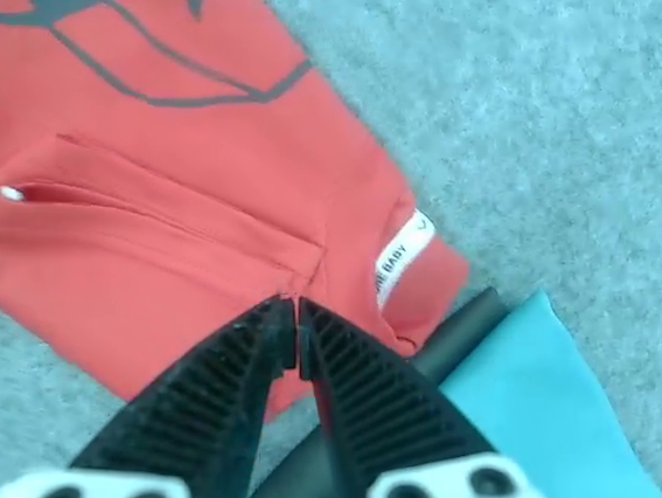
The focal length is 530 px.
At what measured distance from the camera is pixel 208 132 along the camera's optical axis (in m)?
0.20

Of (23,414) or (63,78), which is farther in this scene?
(23,414)

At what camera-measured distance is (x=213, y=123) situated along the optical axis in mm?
197

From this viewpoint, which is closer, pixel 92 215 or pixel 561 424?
pixel 92 215

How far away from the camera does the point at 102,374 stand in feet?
0.69

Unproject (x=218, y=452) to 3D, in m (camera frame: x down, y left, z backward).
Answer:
(0.033, 0.018, -0.086)

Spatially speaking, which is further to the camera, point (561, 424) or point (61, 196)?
point (561, 424)

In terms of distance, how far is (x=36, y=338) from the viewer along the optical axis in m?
0.20

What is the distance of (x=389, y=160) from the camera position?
0.21 m

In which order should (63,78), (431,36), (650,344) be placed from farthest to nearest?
(650,344), (431,36), (63,78)

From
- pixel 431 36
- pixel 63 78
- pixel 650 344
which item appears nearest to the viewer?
pixel 63 78

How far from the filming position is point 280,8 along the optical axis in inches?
7.58

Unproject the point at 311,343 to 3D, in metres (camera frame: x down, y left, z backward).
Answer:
(0.021, 0.004, -0.118)

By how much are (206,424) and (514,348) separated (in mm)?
162

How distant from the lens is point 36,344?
0.20m

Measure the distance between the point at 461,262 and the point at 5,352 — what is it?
17.7 cm

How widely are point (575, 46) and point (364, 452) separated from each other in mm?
204

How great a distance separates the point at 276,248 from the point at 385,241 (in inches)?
1.78

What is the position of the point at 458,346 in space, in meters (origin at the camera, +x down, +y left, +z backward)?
(0.042, -0.054, -0.228)

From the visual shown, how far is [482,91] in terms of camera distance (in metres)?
0.22

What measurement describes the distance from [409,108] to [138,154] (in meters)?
0.11

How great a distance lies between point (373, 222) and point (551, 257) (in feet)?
0.30

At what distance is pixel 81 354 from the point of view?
0.21 meters
